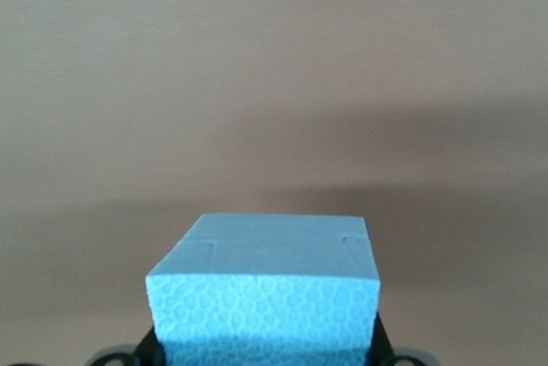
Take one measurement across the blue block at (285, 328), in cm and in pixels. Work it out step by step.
Real size ≈ 5.6 cm
Endpoints: (154, 328), (372, 328)
Size in the image = 372 - 154 = 218 px
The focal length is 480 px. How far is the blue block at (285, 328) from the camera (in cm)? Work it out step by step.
Distance = focal length · real size / size in the image = 480 · 5.6 / 218 = 12.3 cm
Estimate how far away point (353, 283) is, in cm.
12.0
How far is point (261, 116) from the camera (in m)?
0.273
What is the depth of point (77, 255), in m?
0.286
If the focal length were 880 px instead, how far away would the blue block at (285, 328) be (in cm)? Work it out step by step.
Distance = focal length · real size / size in the image = 880 · 5.6 / 218 = 22.6 cm
